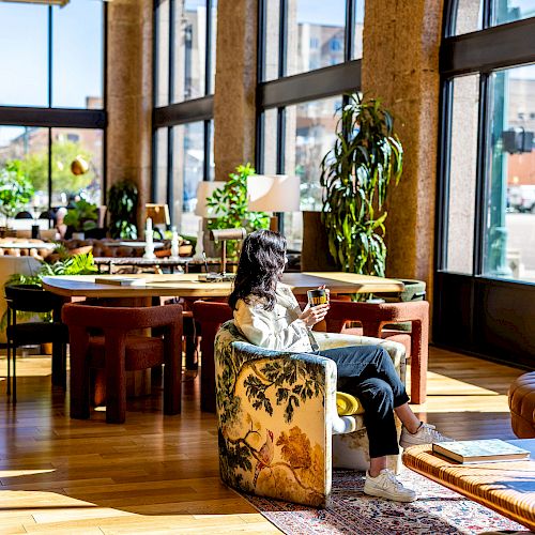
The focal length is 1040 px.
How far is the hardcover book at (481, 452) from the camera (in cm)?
374.0
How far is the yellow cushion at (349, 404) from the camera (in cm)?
469.9
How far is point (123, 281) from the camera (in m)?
6.67
